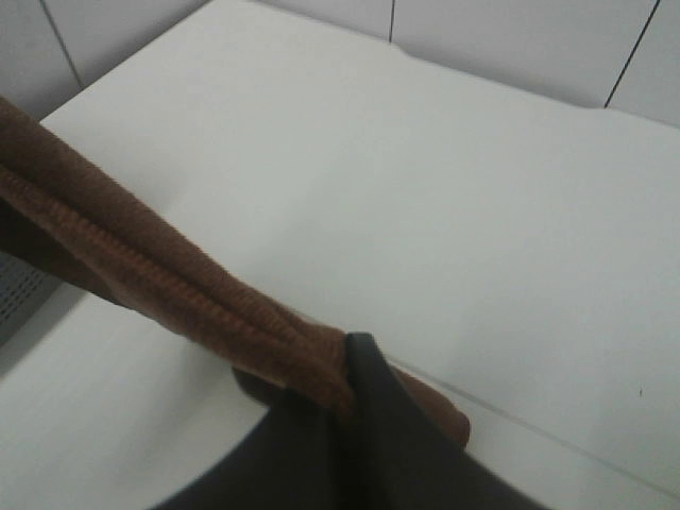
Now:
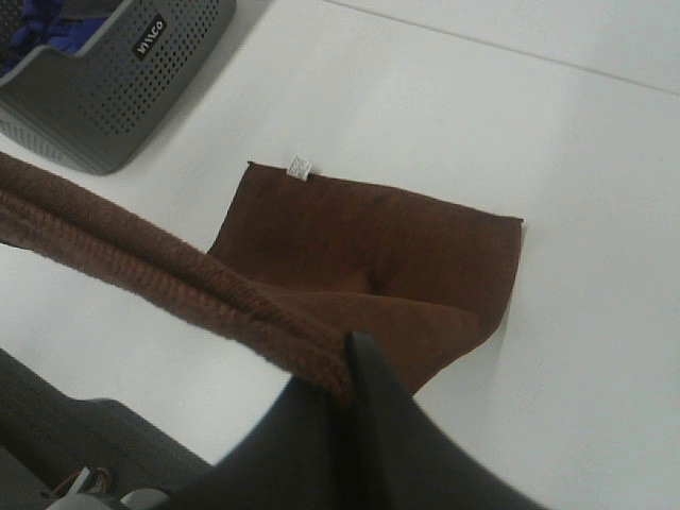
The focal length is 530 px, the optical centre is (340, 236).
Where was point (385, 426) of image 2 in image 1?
on the gripper
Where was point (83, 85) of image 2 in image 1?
out of view
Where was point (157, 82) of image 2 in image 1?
out of view
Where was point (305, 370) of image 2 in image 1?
on the gripper
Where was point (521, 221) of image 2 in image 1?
out of view
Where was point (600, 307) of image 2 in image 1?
out of view
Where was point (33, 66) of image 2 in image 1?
out of view
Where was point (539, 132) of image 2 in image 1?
hidden
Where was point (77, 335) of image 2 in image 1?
out of view
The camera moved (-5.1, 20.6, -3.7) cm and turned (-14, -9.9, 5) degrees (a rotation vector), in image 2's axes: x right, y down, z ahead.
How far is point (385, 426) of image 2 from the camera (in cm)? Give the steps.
In image 1: it moves with the camera, so can't triangulate
Depth ≈ 8.0 cm
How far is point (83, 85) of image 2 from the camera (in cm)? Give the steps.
In image 1: out of view, so can't triangulate
Depth ≈ 56.7 cm
